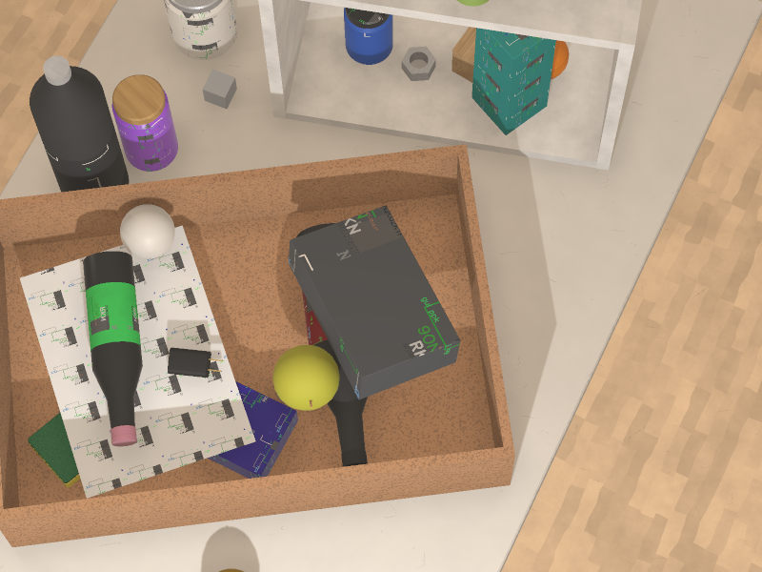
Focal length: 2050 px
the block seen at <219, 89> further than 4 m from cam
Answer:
no
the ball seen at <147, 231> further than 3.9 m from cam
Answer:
no
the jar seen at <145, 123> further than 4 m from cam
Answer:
no
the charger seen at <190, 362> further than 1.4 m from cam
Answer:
yes
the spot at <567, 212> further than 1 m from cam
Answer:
yes
